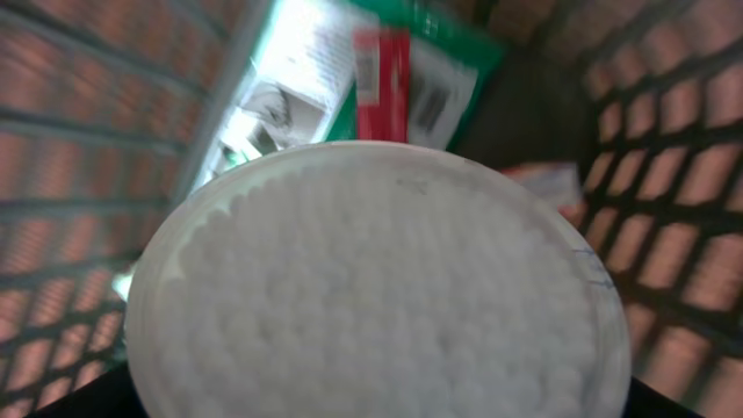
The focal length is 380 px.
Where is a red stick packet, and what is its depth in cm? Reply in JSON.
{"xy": [380, 44], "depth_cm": 22.2}
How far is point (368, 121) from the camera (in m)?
0.22
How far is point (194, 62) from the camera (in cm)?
20.8
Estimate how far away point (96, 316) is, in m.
0.23
